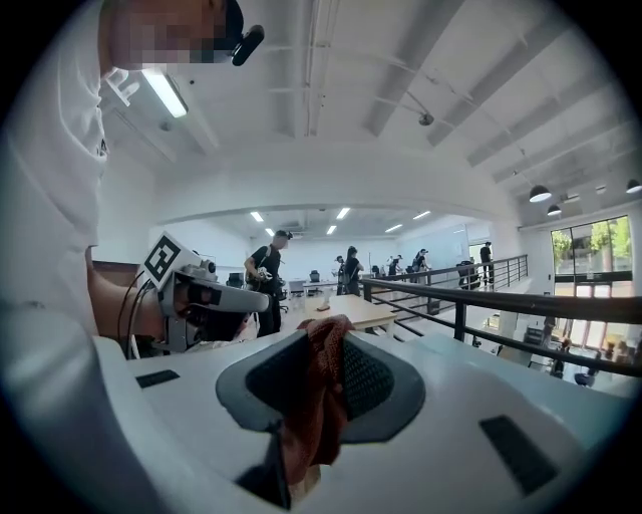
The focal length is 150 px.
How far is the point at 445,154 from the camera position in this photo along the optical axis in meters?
2.572

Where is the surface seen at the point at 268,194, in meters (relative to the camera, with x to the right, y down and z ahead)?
(-0.793, -0.906, 2.046)

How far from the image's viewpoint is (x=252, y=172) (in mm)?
2027

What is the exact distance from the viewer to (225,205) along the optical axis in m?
1.949

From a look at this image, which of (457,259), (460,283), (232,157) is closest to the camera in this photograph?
(232,157)

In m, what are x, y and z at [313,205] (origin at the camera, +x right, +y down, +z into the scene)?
(-0.138, -0.759, 2.177)

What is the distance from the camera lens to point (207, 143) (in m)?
1.655

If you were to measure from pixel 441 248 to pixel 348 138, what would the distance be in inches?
204.08

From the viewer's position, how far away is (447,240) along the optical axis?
4689 millimetres

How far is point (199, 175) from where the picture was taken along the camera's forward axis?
6.243 feet

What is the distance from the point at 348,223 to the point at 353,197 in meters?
3.387

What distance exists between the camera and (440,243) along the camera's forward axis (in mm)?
4955

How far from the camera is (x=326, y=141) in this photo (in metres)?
2.204

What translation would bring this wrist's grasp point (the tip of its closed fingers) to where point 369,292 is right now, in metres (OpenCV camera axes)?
(0.671, 0.461, 1.953)

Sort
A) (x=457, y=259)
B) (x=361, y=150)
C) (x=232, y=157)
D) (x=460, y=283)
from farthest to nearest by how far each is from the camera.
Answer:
(x=457, y=259) → (x=460, y=283) → (x=361, y=150) → (x=232, y=157)

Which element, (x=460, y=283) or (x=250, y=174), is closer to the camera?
(x=250, y=174)

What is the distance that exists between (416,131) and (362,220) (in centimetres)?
354.4

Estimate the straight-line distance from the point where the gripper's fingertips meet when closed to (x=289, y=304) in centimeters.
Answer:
521.2

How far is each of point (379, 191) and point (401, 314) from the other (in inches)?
83.17

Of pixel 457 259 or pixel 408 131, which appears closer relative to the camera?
pixel 408 131

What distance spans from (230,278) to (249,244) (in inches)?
75.98

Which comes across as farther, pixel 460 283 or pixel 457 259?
pixel 457 259

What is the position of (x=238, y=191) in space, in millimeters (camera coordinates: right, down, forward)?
(-1261, -973, 1987)

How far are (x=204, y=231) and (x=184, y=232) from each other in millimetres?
789

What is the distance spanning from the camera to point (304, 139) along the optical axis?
7.065ft

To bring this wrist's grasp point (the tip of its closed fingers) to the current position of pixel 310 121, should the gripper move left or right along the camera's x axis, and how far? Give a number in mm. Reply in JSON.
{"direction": "left", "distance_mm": 177}

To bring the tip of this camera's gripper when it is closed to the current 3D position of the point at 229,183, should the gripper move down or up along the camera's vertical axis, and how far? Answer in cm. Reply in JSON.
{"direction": "up", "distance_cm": 117.5}
